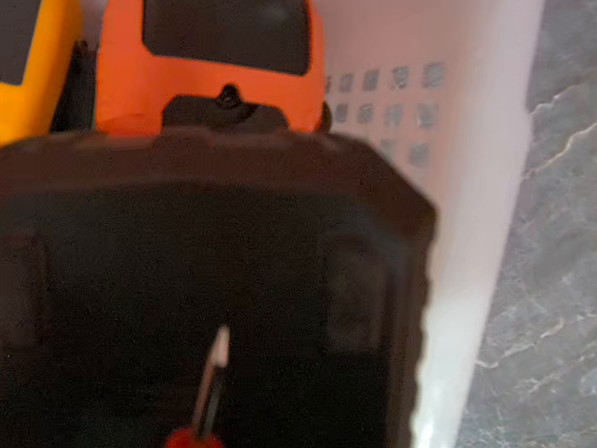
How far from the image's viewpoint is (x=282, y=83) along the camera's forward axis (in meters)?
0.139

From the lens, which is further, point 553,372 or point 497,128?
point 553,372

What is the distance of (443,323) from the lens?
12.7cm

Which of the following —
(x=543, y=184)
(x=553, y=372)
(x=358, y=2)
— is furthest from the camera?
(x=553, y=372)

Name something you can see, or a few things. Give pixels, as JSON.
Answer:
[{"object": "black multimeter", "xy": [192, 290]}]

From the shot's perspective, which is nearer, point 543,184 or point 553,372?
point 543,184

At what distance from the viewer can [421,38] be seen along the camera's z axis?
0.428 ft

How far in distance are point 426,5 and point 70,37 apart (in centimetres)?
11.6

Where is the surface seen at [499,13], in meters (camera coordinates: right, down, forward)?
(0.046, -0.047, 0.115)

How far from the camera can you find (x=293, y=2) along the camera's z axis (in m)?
0.144

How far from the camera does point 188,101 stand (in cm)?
12.4

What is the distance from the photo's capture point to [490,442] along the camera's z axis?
0.895 ft

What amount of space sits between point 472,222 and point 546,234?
15.3cm

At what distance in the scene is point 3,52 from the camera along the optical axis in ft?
0.389

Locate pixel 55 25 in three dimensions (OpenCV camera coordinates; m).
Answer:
(-0.081, -0.063, 0.127)

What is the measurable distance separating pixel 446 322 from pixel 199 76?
9.3 centimetres

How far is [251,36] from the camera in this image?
0.134 metres

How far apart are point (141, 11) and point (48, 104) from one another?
47 millimetres
